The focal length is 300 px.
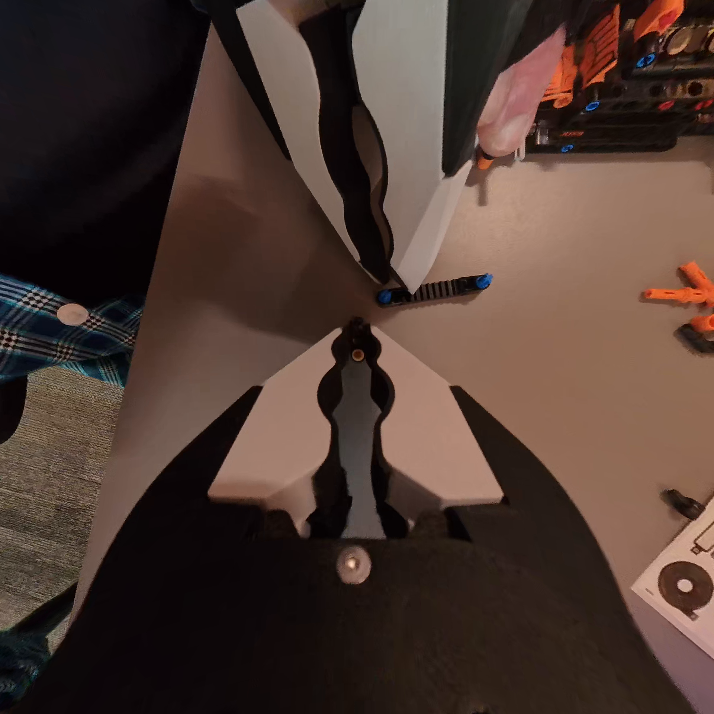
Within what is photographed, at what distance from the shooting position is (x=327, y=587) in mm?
47

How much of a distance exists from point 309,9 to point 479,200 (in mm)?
108

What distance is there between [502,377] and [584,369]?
42mm

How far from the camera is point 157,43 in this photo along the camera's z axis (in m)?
0.149

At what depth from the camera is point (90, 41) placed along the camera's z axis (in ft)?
0.420

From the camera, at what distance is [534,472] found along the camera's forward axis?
0.069 meters

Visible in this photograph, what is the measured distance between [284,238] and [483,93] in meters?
0.114

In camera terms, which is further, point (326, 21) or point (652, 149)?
point (652, 149)

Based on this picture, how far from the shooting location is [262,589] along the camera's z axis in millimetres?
46

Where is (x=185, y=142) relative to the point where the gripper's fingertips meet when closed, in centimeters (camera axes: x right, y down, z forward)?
(-9.2, -9.9, 0.7)

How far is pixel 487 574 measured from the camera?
48mm

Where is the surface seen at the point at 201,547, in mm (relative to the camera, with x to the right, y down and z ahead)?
(-28, 35, 55)

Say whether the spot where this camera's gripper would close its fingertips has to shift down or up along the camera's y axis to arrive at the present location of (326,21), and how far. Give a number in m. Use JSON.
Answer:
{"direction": "up", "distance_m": 0.076}

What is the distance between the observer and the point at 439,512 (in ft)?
0.200

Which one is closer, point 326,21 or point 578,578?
point 578,578

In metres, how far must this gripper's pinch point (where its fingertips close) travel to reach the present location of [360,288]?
0.021

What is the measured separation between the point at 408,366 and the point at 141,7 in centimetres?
21.0

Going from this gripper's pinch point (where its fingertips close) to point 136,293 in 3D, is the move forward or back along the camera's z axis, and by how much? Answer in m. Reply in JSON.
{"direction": "forward", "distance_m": 0.049}

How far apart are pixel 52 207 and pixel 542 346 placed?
0.789 feet

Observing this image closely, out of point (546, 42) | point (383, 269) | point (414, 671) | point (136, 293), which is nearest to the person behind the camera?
point (414, 671)

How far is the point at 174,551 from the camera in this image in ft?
0.178

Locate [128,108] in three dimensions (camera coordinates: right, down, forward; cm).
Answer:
(-11.0, -12.0, 14.4)

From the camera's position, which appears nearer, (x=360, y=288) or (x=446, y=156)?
(x=446, y=156)

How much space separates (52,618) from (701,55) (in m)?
0.732

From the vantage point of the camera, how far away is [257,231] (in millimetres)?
159

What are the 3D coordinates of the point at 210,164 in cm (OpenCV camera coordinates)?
(-7.8, -10.2, 15.9)

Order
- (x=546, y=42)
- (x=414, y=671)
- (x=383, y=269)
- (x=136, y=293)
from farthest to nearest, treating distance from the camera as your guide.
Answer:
(x=136, y=293) > (x=383, y=269) > (x=546, y=42) > (x=414, y=671)
